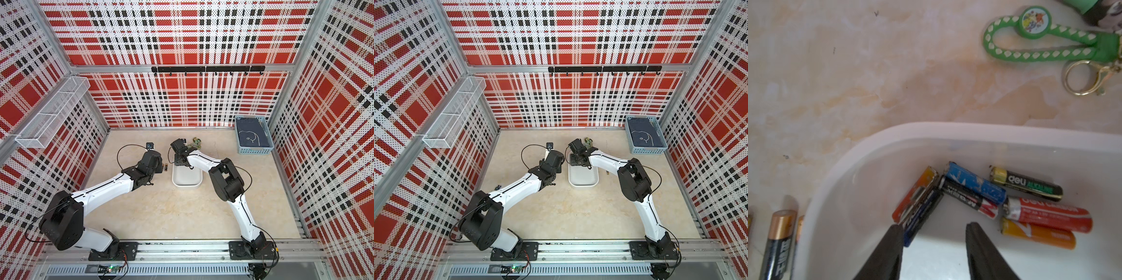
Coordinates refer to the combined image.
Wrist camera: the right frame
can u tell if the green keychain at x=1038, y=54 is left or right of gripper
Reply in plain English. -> Right, no doubt.
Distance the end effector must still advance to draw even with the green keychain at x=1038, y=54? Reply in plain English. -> Roughly 2.9 in.
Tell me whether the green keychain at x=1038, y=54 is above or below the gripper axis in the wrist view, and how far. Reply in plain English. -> Go 3.5 in up.
